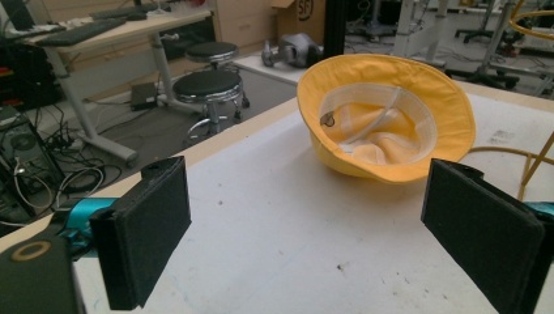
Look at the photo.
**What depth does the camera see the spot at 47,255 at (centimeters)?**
5.7

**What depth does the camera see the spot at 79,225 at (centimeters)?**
7.2

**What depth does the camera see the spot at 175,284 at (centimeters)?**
25.7

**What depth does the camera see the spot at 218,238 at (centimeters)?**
29.6

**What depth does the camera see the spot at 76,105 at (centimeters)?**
148.7

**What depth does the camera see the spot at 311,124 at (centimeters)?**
30.7

